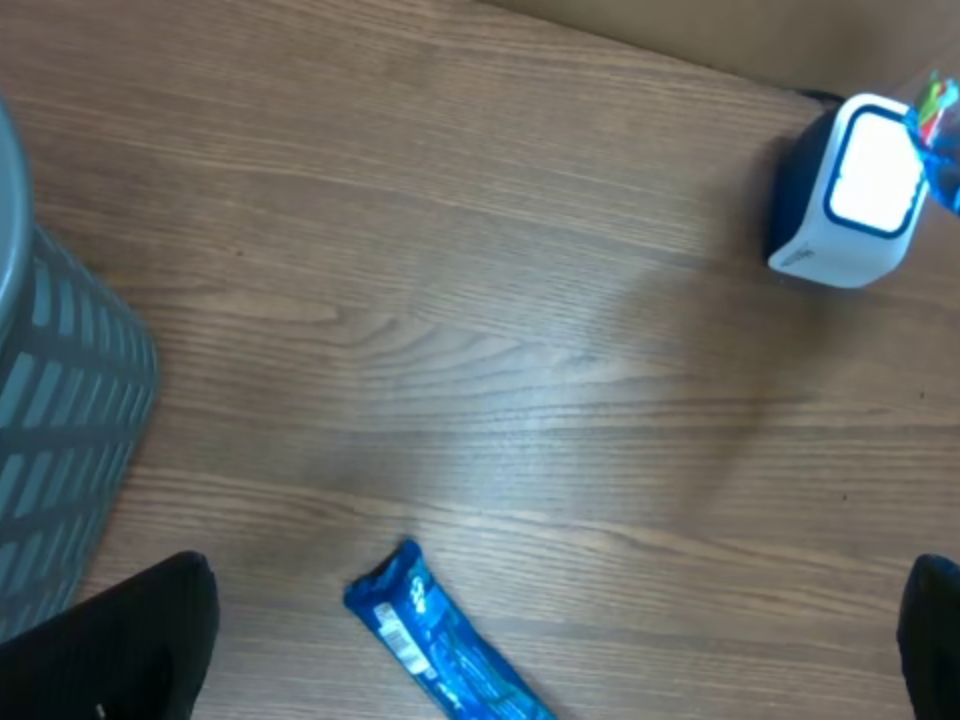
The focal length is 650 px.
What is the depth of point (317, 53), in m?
0.46
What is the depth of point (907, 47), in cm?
47.7
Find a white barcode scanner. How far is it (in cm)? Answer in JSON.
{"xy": [851, 189], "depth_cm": 46.0}
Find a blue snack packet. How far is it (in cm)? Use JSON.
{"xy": [397, 599], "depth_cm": 41.8}
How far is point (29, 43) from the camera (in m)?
0.42
